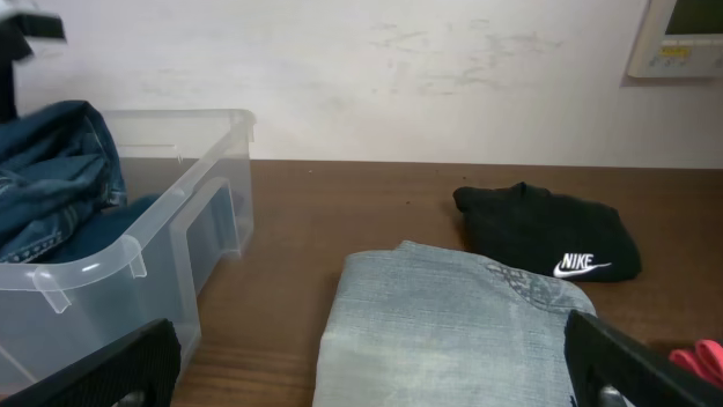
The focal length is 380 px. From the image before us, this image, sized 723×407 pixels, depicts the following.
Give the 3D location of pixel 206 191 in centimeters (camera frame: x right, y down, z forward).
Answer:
(-13.4, -1.1, 32.3)

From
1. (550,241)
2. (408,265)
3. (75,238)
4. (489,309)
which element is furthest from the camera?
(550,241)

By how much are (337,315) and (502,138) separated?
438 millimetres

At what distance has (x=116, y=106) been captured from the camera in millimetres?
613

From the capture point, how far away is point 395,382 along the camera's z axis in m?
0.23

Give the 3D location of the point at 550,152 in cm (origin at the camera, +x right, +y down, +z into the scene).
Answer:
(30.0, -8.2, 59.8)

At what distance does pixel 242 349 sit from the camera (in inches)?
11.77

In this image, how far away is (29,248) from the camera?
0.943 feet

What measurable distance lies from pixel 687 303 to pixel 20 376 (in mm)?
531

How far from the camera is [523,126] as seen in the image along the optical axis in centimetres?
58.1

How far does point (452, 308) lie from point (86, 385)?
0.788 ft

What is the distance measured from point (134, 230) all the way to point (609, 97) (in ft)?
2.04

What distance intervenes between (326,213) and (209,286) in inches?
6.72

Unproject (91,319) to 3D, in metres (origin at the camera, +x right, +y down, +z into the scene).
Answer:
(-0.156, 0.067, 0.213)

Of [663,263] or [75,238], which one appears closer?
[75,238]

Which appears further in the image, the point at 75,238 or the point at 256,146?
the point at 256,146

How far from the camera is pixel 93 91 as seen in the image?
1.977ft

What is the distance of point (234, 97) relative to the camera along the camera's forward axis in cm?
59.0

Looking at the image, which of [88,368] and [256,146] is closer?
[88,368]

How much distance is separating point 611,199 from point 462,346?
390 mm

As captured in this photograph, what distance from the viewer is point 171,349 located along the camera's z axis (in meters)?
0.09

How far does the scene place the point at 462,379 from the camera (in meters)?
0.23

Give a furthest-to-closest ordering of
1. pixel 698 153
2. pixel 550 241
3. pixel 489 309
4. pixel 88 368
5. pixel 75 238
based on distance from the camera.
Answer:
pixel 698 153
pixel 550 241
pixel 75 238
pixel 489 309
pixel 88 368
